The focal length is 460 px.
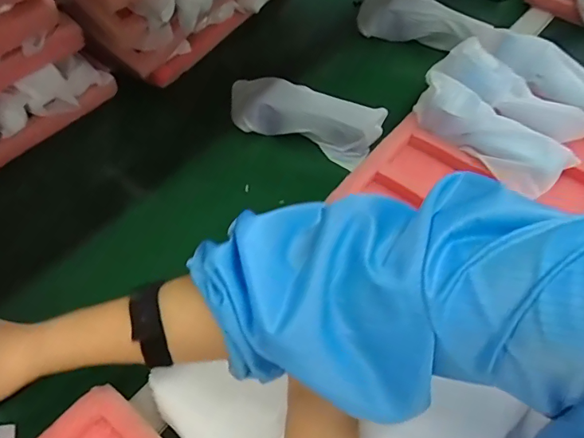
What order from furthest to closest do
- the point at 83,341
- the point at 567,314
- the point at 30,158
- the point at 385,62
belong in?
the point at 385,62, the point at 30,158, the point at 83,341, the point at 567,314

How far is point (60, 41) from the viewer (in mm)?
568

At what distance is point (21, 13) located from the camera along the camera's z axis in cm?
47.5

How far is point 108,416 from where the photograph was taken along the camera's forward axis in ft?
1.217

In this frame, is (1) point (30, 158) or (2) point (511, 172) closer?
(2) point (511, 172)

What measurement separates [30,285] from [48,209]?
0.126 m

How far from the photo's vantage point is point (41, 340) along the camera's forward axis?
346 mm

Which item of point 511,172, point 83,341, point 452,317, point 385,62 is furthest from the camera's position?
point 385,62

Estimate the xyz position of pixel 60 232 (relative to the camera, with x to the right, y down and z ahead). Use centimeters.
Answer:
(-36.8, 2.1, 69.7)

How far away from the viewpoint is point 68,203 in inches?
27.14

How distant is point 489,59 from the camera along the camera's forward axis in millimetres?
605

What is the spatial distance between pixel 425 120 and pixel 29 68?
1.694 feet

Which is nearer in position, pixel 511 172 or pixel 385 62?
pixel 511 172

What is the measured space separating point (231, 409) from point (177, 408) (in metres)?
0.047

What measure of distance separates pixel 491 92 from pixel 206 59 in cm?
46.5

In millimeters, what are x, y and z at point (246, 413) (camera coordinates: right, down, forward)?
(-41, 168, 393)

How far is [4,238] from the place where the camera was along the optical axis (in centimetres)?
66.0

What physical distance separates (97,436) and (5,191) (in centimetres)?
44.0

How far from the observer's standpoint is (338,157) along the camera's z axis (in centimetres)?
60.5

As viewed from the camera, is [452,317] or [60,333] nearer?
[452,317]

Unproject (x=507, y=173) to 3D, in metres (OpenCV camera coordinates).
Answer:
(0.245, -0.052, 0.547)

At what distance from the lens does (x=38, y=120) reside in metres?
0.568

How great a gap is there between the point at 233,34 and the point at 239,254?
1.967 ft
